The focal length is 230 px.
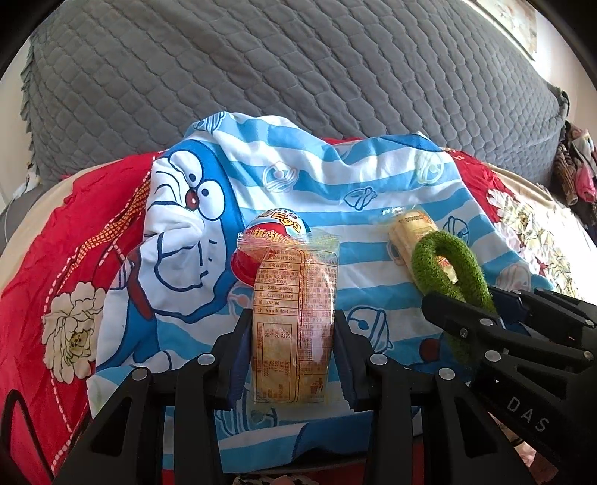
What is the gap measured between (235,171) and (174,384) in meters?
0.166

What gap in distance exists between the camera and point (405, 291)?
0.525 feet

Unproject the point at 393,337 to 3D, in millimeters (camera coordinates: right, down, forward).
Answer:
(65, 55, 137)

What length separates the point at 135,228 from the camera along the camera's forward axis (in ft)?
0.616

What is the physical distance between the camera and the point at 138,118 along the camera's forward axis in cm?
31.3

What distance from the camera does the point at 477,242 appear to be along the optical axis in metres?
0.162

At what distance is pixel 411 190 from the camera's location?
203 mm

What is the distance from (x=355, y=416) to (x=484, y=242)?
0.597 feet

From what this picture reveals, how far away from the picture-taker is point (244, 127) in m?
0.171

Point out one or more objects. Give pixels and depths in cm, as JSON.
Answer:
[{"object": "striped cartoon cloth", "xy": [336, 202], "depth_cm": 21.5}, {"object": "toy egg", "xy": [272, 239], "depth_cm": 13.4}, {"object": "orange snack packet", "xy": [293, 317], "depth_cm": 10.1}]

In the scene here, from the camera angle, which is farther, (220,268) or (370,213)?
(370,213)

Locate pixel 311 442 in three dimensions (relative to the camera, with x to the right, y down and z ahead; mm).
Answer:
(7, 77, 72)

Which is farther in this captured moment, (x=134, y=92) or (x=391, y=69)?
(x=391, y=69)

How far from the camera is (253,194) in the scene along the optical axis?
0.200m

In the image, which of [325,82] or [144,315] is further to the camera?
[325,82]

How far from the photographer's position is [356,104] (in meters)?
0.381

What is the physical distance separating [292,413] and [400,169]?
21.1cm

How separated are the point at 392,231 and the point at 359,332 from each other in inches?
3.54
